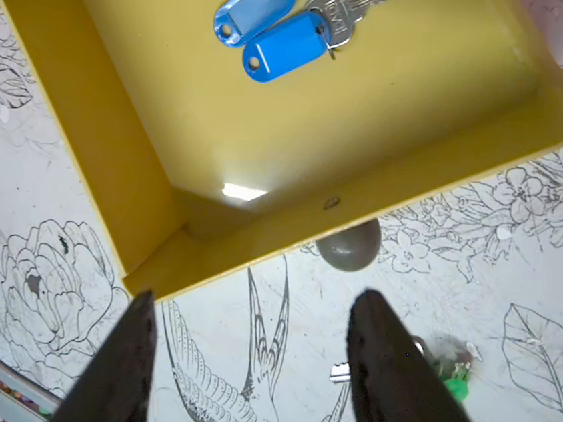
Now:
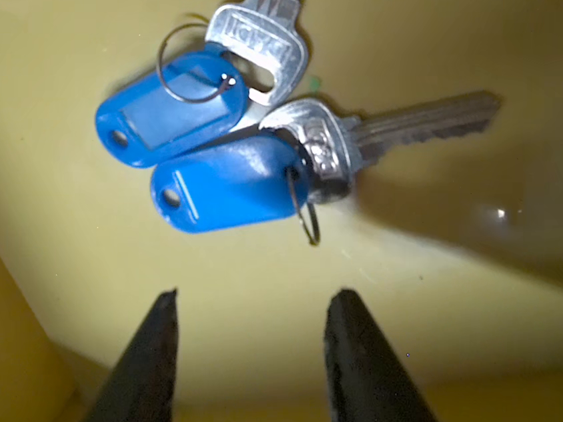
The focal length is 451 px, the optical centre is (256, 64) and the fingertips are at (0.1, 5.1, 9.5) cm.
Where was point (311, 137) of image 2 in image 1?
[329, 10]
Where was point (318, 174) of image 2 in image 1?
[334, 30]
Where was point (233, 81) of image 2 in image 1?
out of view
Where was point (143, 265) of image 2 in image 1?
[237, 114]
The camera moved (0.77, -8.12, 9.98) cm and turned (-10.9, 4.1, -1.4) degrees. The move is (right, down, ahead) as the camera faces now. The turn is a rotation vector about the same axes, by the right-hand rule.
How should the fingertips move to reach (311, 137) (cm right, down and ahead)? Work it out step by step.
Match in image 1: (329, 10)
Lens distortion: small
Corrected for the turn = (329, 10) rotated by (10.9, -4.1, 1.4) degrees = (301, -78)
Shift in y = -78 - 137 = -215 px
Pixels from centre = -78 - 64 = -142 px
Depth = (focal length * move down - pixels from centre * move ahead) / shift = (451 * (-8.12) - (-142) * 9.98) / (-215) = (-3662.12 - (-1417.16)) / (-215) = -2244.96 / (-215) = 10.4 cm
Right of the camera = (x - centre x) * depth / focal length = (311 - 256) * 10.4 / 451 = 1.3 cm
Down from the camera = (y - centre y) * depth / focal length = (137 - 64) * 10.4 / 451 = 1.7 cm
From the fingertips = (right, down, depth) - fingertips = (1.3, 1.7, 10.4) - (0.1, 5.1, 9.5) = (1.2, -3.4, 0.9) cm
Between the fingers? no
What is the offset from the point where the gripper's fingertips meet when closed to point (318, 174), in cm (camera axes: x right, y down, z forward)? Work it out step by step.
Match in image 1: (334, 30)
Lens distortion: small
Corrected for the turn = (334, 30) rotated by (10.9, -4.1, 1.4) degrees = (305, -56)
Shift in y = -56 - 174 = -230 px
Pixels from centre = -56 - 64 = -120 px
Depth = (focal length * move down - pixels from centre * move ahead) / shift = (451 * (-8.12) - (-120) * 9.98) / (-230) = (-3662.12 - (-1197.6)) / (-230) = -2464.52 / (-230) = 10.7 cm
Right of the camera: about 1.5 cm
Down from the camera: about 2.4 cm
From the fingertips = (right, down, depth) - fingertips = (1.5, 2.4, 10.7) - (0.1, 5.1, 9.5) = (1.4, -2.7, 1.2) cm
Between the fingers? no
